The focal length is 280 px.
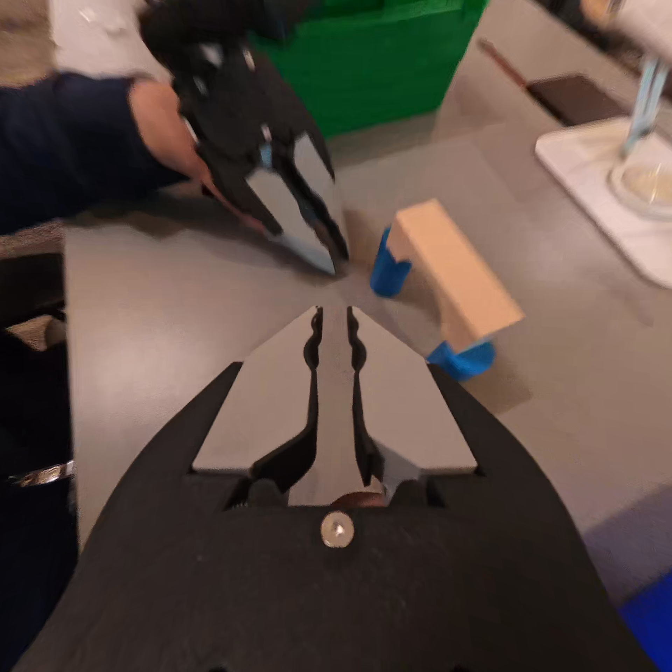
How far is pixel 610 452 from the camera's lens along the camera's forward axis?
20.8 cm

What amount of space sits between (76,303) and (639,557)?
455mm

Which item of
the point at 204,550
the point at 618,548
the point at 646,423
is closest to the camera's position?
the point at 204,550

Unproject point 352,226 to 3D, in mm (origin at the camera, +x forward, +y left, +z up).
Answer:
(284, -17, 110)

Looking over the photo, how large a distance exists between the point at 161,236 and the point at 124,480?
27.3cm

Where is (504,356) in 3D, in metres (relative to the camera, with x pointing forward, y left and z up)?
(0.235, -0.140, -0.017)

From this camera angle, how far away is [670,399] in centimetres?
22.5

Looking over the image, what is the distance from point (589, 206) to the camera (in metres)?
0.301

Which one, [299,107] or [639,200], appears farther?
[639,200]

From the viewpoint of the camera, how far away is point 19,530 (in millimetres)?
218

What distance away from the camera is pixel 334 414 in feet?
0.694

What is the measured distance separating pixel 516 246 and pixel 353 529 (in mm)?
317

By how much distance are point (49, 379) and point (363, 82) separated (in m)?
0.463

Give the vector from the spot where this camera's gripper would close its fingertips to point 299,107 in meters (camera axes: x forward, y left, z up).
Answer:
(0.053, 0.026, 0.152)

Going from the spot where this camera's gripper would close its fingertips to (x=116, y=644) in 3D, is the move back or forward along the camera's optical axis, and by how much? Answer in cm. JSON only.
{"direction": "back", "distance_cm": 11.5}

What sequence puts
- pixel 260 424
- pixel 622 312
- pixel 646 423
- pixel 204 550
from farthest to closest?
pixel 622 312 > pixel 646 423 > pixel 260 424 > pixel 204 550

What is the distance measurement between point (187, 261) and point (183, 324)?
6.4 cm

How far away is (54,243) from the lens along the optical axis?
107.6 cm

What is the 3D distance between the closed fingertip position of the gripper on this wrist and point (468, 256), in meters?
0.083

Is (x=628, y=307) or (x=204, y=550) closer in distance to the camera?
(x=204, y=550)

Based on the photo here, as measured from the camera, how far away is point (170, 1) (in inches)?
5.32

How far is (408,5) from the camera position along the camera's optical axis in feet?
1.159

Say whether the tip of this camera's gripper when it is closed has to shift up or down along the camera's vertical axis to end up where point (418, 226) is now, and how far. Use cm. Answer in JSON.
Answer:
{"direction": "up", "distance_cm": 5.2}

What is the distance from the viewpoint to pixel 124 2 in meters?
0.443

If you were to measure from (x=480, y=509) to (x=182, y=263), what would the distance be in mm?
283

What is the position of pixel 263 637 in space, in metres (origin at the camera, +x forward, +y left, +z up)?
(0.039, 0.010, -0.041)

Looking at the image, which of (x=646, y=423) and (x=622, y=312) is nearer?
(x=646, y=423)
